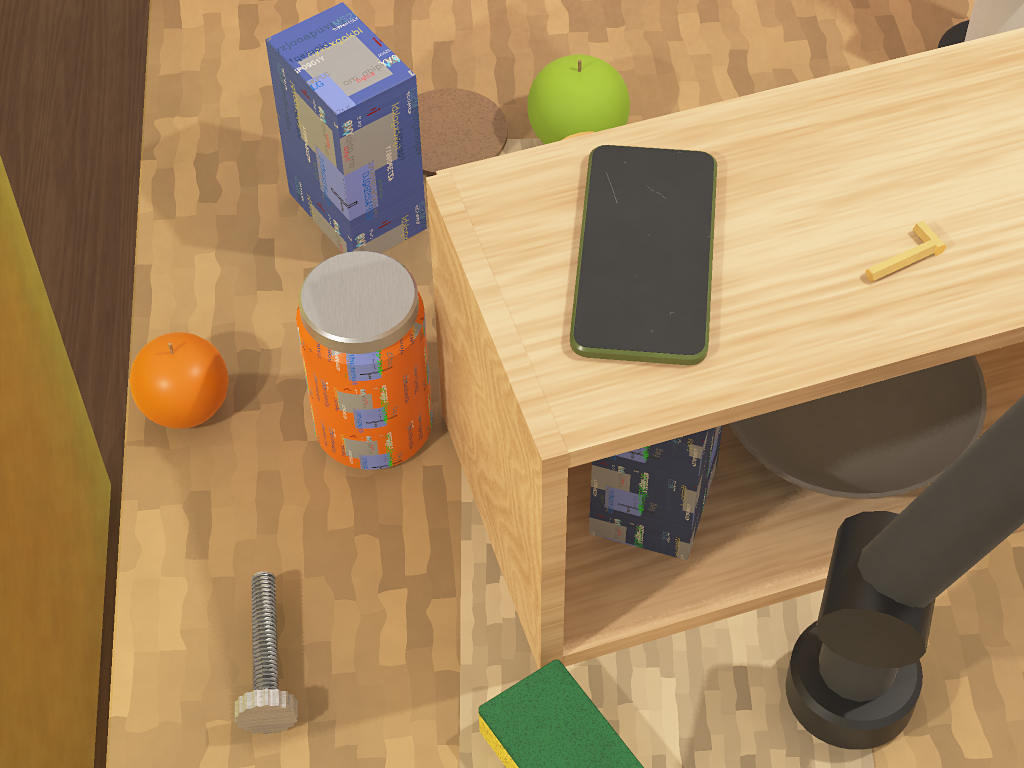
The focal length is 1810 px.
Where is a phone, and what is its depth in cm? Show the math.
Position in the image: (645, 256)
Edges: (579, 250), (712, 259)
Size in the image = √((712 - 579)² + (259 - 250)²) = 133 px
Actual size ≈ 7.5 cm
Distance = focal length × actual size / size in the image = 1810 × 7.5 / 133 = 102.1 cm
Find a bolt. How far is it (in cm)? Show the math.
Position in the image: (265, 695)
Edges: (266, 571), (266, 733)
Size in the image = 733 - 571 = 162 px
Actual size ≈ 10.5 cm
Distance = focal length × actual size / size in the image = 1810 × 10.5 / 162 = 117.3 cm
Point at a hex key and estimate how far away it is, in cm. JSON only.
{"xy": [909, 255], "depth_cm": 102.0}
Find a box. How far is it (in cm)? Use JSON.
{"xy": [349, 131], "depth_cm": 123.6}
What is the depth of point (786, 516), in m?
1.19
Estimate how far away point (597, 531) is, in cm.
117.6
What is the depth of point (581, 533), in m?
1.18
